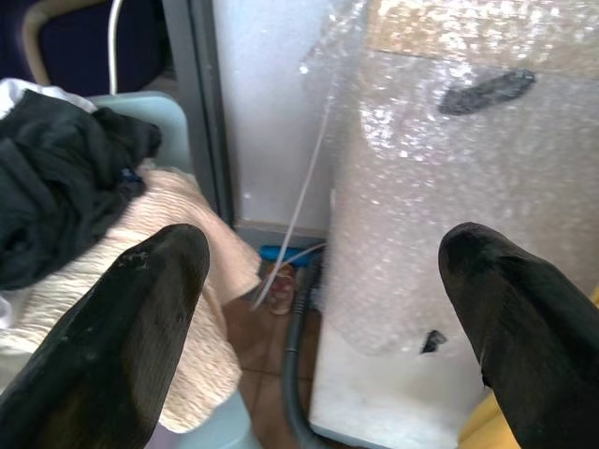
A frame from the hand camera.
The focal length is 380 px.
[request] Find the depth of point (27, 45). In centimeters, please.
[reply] 118.9 centimeters
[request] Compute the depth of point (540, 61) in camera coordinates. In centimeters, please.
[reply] 23.3 centimeters
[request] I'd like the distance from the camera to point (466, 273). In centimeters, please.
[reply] 8.8 centimeters
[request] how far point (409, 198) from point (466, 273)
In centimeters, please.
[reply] 22.1 centimeters
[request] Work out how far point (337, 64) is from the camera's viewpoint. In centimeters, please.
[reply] 27.9 centimeters
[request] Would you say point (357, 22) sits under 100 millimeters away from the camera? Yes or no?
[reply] no
